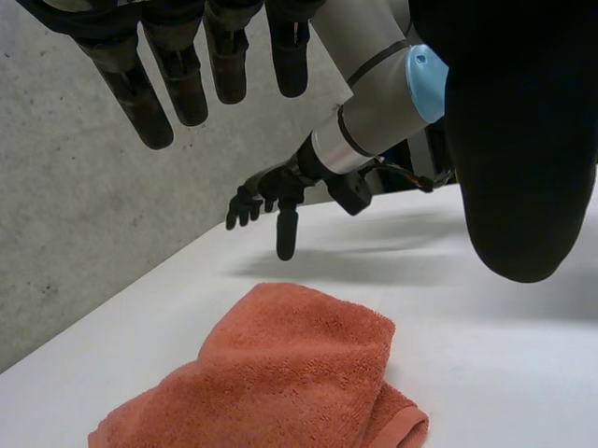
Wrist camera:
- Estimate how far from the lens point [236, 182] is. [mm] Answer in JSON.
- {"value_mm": 1036}
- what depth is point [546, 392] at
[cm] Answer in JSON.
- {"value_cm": 23.8}
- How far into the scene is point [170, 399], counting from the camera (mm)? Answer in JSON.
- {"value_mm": 272}
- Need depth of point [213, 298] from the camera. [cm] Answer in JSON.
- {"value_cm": 54.2}
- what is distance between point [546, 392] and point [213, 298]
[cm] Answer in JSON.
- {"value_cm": 42.0}
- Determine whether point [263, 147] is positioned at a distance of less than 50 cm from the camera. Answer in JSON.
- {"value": false}
